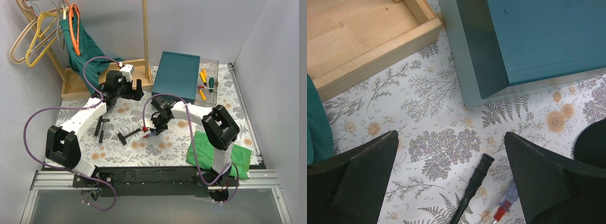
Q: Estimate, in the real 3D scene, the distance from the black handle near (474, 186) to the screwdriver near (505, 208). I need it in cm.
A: 6.5 cm.
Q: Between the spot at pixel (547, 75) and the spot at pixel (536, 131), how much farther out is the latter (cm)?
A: 17.1 cm.
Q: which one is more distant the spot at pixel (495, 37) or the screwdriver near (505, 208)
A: The screwdriver near (505, 208).
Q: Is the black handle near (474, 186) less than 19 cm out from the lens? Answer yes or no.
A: No.
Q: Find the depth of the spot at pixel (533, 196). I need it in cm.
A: 9.9 cm.
